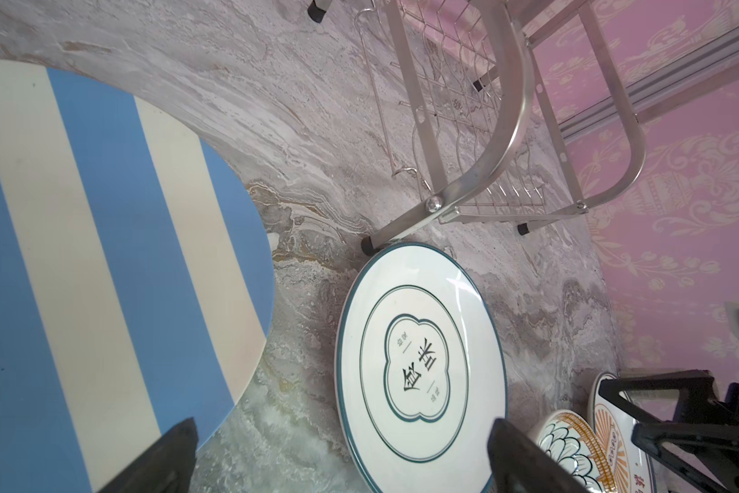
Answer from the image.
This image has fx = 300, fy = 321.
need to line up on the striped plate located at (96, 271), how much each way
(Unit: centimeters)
12.3 to the left, then 1.6 up
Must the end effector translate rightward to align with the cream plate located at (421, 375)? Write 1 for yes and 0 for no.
1
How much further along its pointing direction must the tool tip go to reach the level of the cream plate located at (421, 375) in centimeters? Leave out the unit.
13.1
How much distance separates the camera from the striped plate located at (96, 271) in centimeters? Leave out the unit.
15.3
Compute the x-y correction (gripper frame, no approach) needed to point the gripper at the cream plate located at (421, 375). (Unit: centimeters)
7.1 to the right, then 11.1 down
